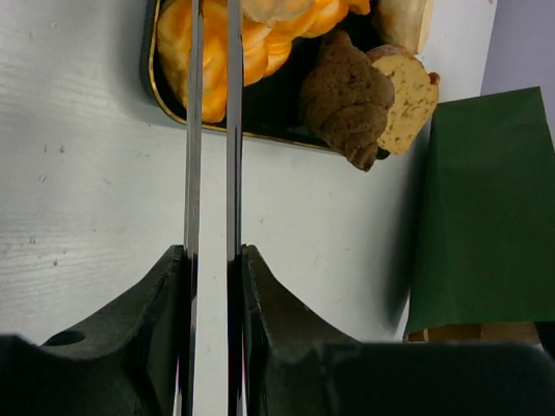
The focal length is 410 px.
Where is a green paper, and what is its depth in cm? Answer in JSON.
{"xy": [492, 232], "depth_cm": 41.8}
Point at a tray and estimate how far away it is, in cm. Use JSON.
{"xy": [270, 99], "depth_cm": 30.1}
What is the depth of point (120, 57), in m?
0.215
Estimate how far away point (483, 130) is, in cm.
45.6
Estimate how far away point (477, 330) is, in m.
0.462
